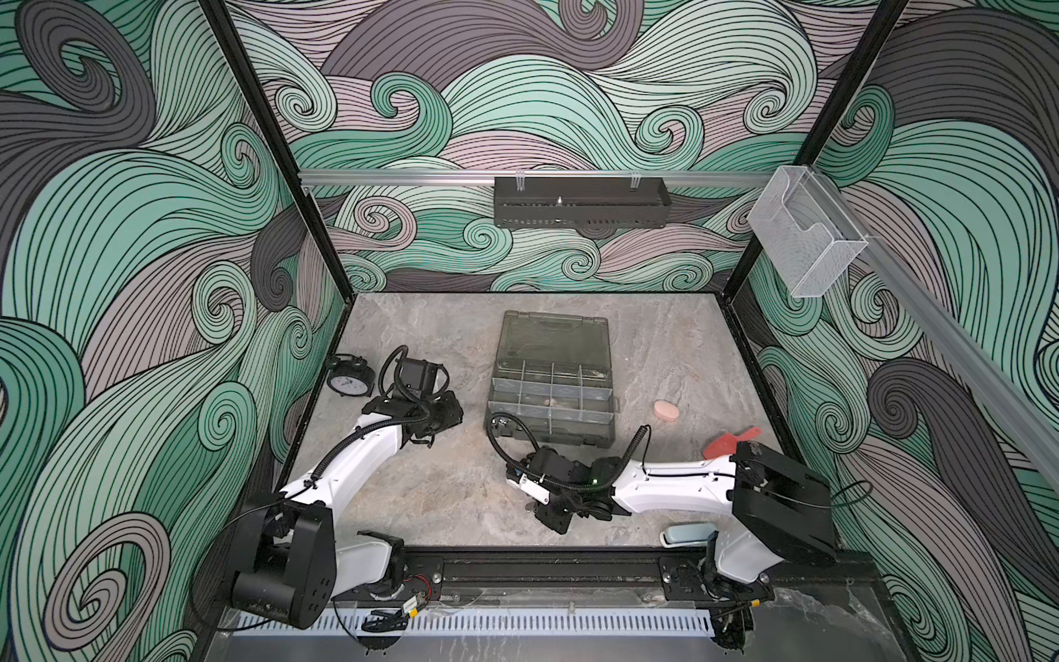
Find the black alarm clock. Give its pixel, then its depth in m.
(350, 375), 0.949 m
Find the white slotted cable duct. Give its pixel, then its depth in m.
(439, 621), 0.713 m
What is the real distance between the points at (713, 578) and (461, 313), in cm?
86.0
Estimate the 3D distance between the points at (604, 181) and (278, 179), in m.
0.76
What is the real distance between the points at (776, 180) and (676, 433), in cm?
62.6
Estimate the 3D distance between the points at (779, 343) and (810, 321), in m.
0.12
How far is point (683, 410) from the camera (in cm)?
98.1
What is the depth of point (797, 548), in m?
0.44
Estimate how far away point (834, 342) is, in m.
0.87
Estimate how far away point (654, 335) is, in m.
1.14
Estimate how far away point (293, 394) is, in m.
0.99
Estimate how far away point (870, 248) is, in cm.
74.6
